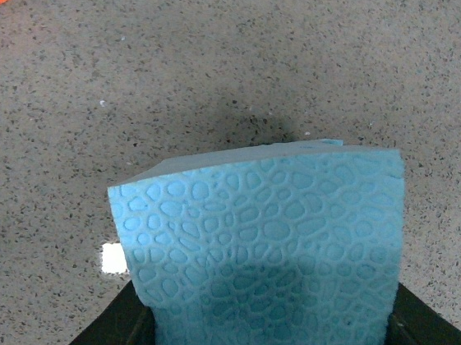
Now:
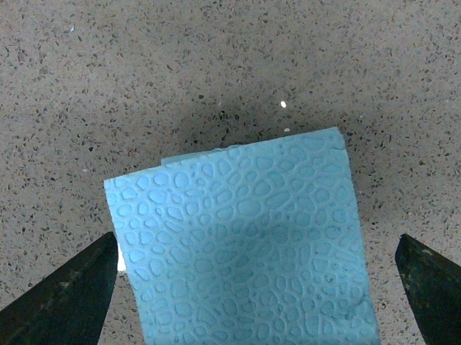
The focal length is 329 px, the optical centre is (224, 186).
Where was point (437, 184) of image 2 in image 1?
[433, 184]
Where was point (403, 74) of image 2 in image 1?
[407, 89]
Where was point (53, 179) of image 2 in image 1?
[99, 170]
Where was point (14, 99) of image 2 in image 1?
[67, 98]
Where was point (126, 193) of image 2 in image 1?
moved
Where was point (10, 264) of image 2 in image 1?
[58, 246]
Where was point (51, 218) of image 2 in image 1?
[96, 206]
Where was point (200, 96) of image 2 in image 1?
[234, 101]
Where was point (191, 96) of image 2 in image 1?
[225, 101]
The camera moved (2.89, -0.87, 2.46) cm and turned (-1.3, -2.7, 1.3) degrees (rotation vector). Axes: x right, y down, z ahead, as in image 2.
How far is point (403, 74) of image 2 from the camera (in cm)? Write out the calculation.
Same point in image 1: (407, 89)
Lens distortion: small
Corrected for the turn = (407, 89) rotated by (1.3, 2.7, -1.3) degrees = (427, 74)
Parallax in x = 427 - 403 = 24 px
Pixels from centre = 427 - 224 = 203 px
Depth = (focal length · move right - pixels from centre · move ahead) / parallax = (329 · 2.89 - 203 · 2.46) / 24 = (950.81 - 499.38) / 24 = 451.43 / 24 = 18.8 cm
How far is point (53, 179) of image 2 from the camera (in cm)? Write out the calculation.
Same point in image 1: (99, 170)
Lens distortion: small
Corrected for the turn = (99, 170) rotated by (1.3, 2.7, -1.3) degrees = (116, 165)
Parallax in x = 116 - 53 = 63 px
Pixels from centre = 116 - 224 = -108 px
Depth = (focal length · move right - pixels from centre · move ahead) / parallax = (329 · 2.89 - (-108) · 2.46) / 63 = (950.81 - (-265.68)) / 63 = 1216.49 / 63 = 19.3 cm
